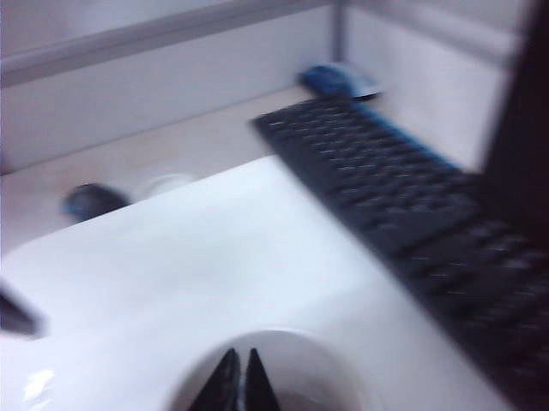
### At what distance from the camera does the spot at (437, 276) appear? A rough figure will do.
Depth: 30 centimeters.

### need distance the spot at (461, 391) to the spot at (437, 276)
A rough figure will do.
~8 centimeters

### Estimate the distance that separates the spot at (180, 336) and the spot at (489, 163). A rough figure will do.
Just about 26 centimeters.

### How much distance lies between the spot at (218, 246) and the spot at (199, 154), point to point? A rough figure will do.
Close to 26 centimeters.

### Give me the range from the camera to the spot at (180, 336). A rough figure will do.
Its depth is about 31 centimeters.

### As seen in the photo, which lies farther from the camera: the spot at (199, 154) or the spot at (461, 391)?
The spot at (199, 154) is the farther one.

